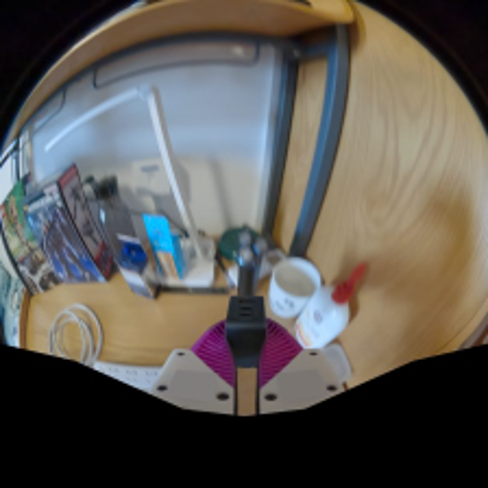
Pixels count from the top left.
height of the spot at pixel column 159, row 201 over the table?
12.6cm

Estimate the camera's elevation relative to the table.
36.1cm

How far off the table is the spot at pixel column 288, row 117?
34.5cm

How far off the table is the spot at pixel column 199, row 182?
16.0cm

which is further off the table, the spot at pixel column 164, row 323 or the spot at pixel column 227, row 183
the spot at pixel column 227, row 183

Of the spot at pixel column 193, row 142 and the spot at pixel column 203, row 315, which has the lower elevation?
the spot at pixel column 203, row 315

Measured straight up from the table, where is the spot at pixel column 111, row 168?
23.8cm

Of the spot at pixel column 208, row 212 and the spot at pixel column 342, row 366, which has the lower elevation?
the spot at pixel column 342, row 366

